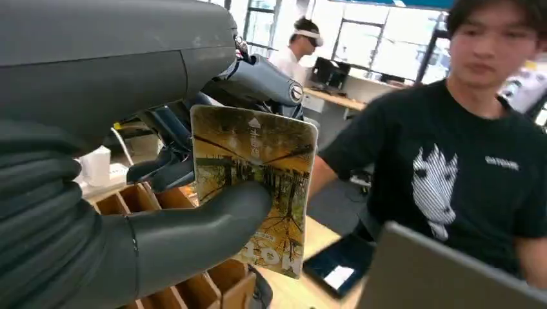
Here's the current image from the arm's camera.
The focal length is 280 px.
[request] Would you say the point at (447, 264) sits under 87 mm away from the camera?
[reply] no
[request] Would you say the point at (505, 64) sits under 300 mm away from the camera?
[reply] no
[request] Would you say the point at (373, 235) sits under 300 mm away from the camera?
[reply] no
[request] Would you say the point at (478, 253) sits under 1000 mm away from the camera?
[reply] yes
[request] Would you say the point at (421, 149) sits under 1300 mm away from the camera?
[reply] yes
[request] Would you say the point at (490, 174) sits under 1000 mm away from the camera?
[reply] yes
